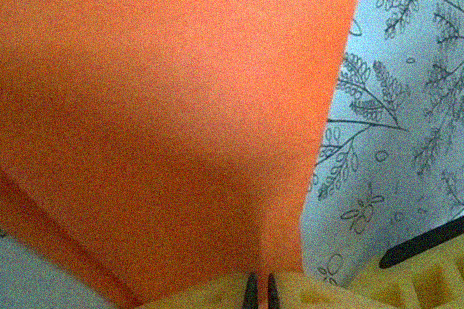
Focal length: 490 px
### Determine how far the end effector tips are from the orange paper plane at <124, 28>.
The orange paper plane at <124, 28> is located 0.06 m from the end effector's fingertips.

